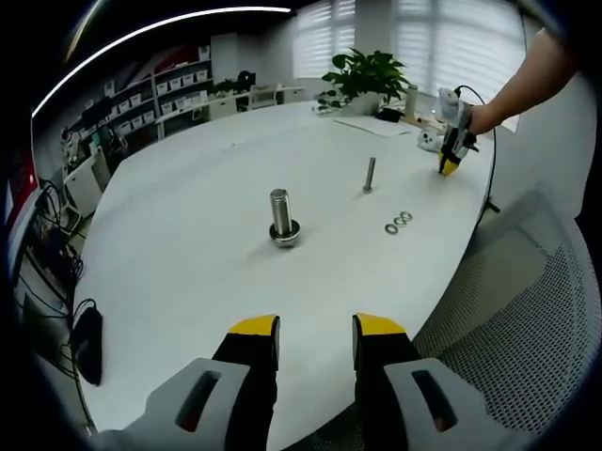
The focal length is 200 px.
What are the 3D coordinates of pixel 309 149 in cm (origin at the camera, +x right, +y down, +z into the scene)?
(-0.7, -19.3, 46.2)

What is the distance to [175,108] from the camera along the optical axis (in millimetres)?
3326

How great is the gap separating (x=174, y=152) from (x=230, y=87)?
3038mm

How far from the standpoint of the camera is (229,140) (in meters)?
0.555

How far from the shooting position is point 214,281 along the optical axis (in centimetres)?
19.9

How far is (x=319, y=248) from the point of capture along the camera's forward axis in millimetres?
236

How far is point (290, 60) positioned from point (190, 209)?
169.08 inches

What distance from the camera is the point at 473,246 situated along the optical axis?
240mm

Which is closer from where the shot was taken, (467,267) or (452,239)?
(467,267)

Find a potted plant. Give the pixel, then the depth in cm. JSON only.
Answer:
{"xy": [369, 84], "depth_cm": 74.1}

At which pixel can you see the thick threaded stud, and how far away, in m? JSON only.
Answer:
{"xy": [282, 215], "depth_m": 0.210}

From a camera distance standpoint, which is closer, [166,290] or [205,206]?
[166,290]

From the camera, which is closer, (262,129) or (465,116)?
(465,116)

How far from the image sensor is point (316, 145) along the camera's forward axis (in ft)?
1.591

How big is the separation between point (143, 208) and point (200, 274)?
0.264 m

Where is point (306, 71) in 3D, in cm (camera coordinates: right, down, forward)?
(-12.2, -294.2, 288.2)

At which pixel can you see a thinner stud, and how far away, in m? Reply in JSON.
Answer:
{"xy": [369, 180], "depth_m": 0.310}

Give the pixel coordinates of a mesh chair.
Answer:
(527, 311)

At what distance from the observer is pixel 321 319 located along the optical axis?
0.172 m

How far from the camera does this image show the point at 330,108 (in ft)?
2.466

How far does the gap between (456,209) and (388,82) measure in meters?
0.834
